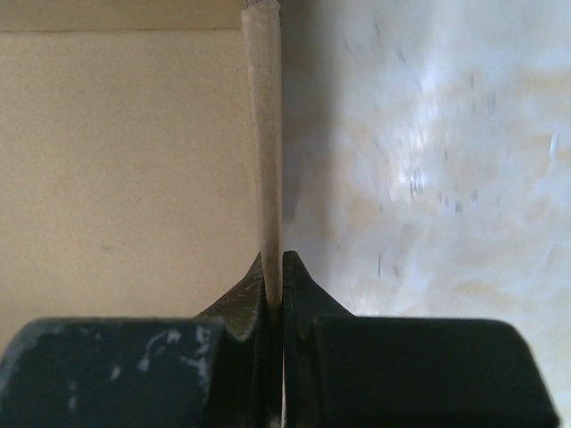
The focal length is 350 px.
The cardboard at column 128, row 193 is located 7.4 centimetres from the end effector's fingertips.
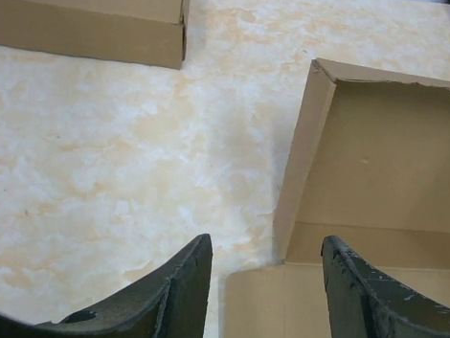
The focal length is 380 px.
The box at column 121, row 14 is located 38.7 centimetres from the end effector's fingertips.
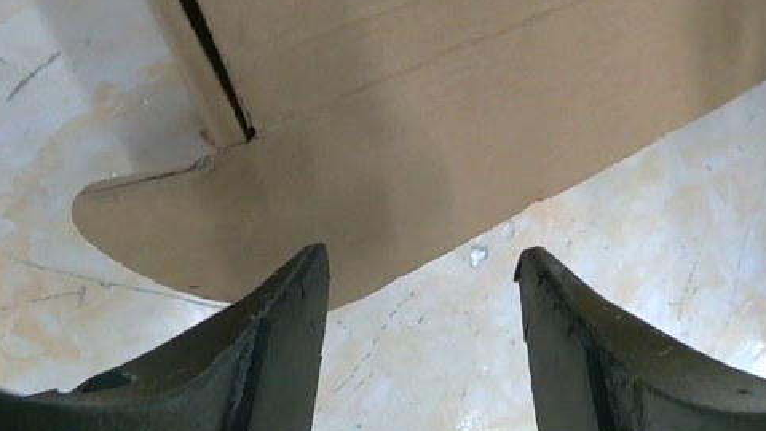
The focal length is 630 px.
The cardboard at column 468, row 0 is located 7.4 centimetres from the end effector's fingertips.
